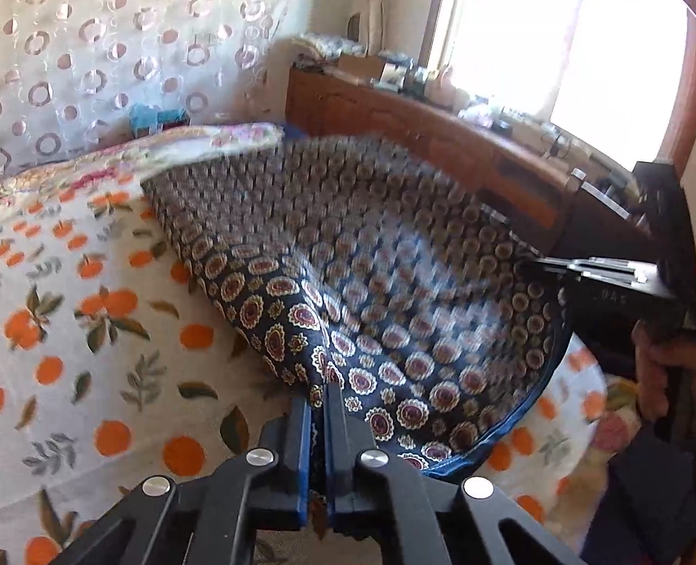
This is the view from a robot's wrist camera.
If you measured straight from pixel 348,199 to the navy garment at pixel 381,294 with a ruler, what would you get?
About 11.5 centimetres
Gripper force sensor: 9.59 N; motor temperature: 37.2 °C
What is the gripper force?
The gripper force is 9.59 N.
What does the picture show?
Two grippers hold up a dark patterned cloth over a bed covered with an orange-fruit print, with a cluttered wooden cabinet and a bright window behind.
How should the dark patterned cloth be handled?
Grip its edges gently, avoid snagging
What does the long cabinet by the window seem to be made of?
Reddish-brown wood
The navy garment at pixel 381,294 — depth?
About 22.2 centimetres
